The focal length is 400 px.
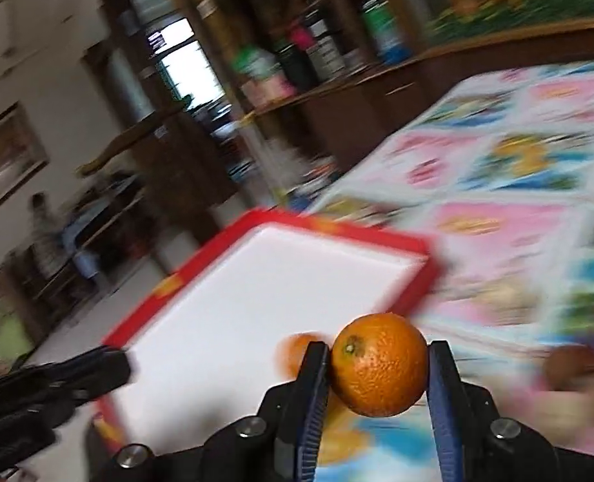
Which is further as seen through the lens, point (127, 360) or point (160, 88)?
point (160, 88)

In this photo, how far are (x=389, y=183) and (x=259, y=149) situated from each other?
189.2 centimetres

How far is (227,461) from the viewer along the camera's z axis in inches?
2.72

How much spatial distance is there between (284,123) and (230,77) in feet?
1.442

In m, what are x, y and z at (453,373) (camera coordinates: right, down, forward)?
(0.040, 0.035, 0.094)

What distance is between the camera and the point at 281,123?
2.181 meters

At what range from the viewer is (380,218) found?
38.6 centimetres

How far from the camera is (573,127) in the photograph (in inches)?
13.48

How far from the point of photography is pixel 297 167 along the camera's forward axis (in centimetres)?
208.6

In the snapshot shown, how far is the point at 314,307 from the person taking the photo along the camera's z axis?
30.6 centimetres

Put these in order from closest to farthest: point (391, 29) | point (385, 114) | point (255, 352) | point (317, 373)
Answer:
point (317, 373) < point (255, 352) < point (391, 29) < point (385, 114)

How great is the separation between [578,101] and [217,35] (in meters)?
2.079

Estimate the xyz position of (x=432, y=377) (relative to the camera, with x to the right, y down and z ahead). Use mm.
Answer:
(36, 38, 100)

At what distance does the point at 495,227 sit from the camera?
0.282 meters

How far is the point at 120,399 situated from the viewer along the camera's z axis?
33.3 centimetres

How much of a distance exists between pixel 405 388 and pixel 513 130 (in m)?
0.413

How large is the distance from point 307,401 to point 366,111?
1.585 meters

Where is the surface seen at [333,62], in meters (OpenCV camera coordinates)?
(0.149, -0.867, 1.787)

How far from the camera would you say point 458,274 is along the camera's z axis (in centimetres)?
26.4

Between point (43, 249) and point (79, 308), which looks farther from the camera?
point (79, 308)

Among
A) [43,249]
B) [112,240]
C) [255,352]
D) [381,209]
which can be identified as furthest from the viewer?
[112,240]

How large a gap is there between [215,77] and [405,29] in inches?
50.88

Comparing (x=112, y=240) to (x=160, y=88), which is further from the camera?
(x=112, y=240)
